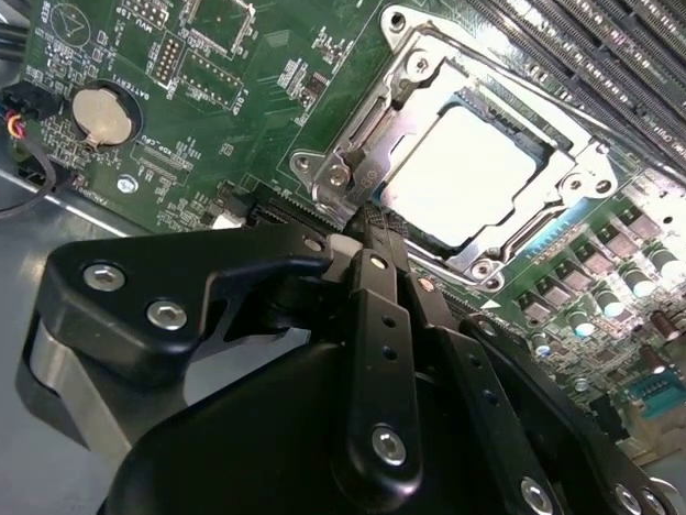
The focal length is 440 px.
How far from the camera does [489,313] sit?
0.194 metres

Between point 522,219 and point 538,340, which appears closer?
point 522,219

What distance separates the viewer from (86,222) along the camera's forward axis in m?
0.168

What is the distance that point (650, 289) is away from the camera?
6.77 inches

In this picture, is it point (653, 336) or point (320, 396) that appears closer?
point (320, 396)

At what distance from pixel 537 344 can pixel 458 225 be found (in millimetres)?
76

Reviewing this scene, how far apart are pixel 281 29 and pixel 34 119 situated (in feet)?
0.288

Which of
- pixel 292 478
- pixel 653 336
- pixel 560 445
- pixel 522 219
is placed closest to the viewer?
pixel 292 478

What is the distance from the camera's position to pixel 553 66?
133 mm

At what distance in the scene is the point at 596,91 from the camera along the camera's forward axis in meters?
0.136

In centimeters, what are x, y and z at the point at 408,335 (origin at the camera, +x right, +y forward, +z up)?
(1.4, 9.1, -1.6)

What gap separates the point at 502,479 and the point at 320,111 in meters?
0.121

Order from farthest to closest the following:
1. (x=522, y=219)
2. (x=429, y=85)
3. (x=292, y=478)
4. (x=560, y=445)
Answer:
(x=522, y=219) → (x=429, y=85) → (x=560, y=445) → (x=292, y=478)

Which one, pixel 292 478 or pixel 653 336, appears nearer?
pixel 292 478

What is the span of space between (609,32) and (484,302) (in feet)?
0.356

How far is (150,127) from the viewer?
0.154m

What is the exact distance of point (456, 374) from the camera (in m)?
0.087

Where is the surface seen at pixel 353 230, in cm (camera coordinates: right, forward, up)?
(0.4, 15.1, 0.9)

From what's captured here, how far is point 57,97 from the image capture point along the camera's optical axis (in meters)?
0.149

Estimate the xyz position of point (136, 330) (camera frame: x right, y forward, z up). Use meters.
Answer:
(-0.031, 0.065, -0.011)

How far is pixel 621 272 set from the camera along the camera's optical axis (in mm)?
177

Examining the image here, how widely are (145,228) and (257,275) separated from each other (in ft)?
0.351

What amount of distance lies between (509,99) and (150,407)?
133 mm
